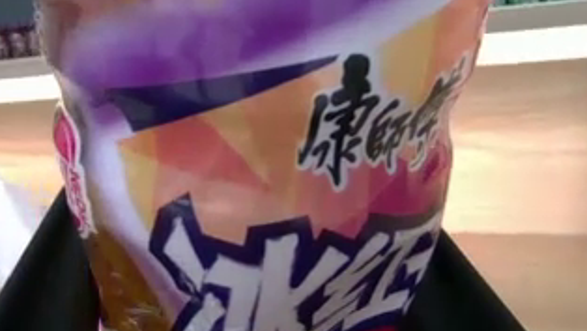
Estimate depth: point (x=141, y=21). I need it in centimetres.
6.2
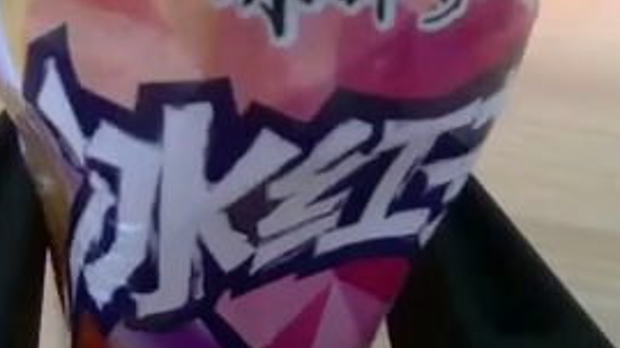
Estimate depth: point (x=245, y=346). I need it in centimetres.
8.3
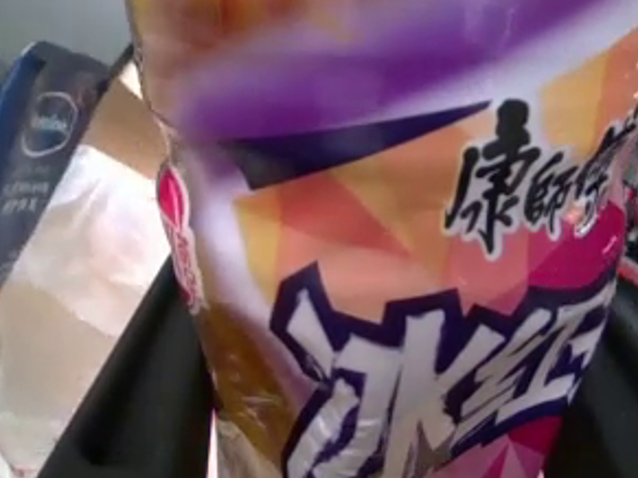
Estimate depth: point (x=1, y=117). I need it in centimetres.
28.7
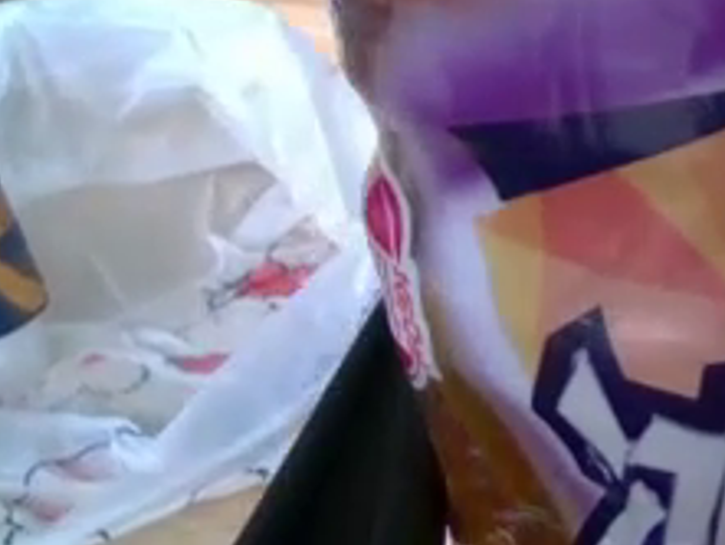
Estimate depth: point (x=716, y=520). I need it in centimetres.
7.4
